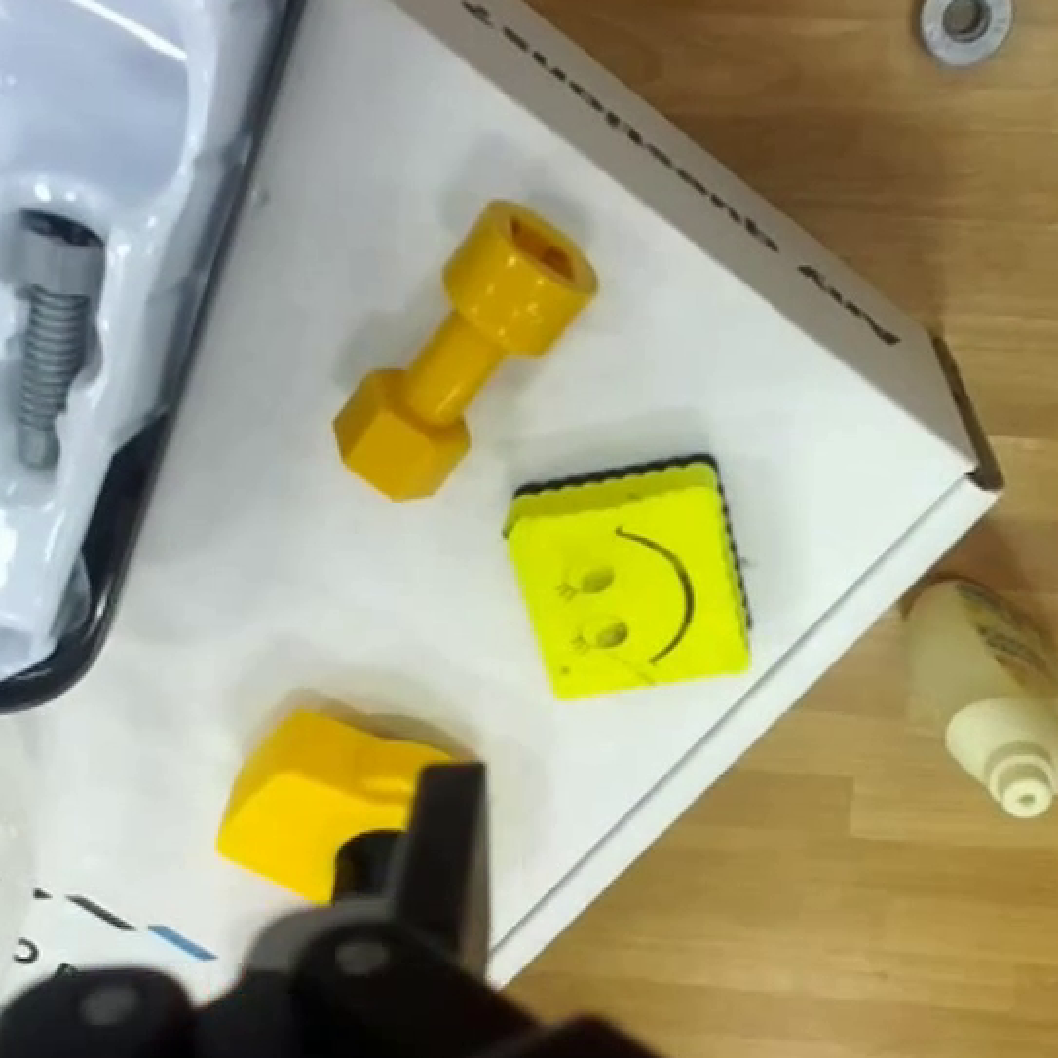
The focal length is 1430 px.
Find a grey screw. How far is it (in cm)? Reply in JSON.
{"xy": [57, 242], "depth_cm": 27.3}
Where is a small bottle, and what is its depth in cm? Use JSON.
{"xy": [982, 657], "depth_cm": 43.2}
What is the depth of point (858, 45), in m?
0.394
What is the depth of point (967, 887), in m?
0.540
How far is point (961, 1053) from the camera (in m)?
0.582
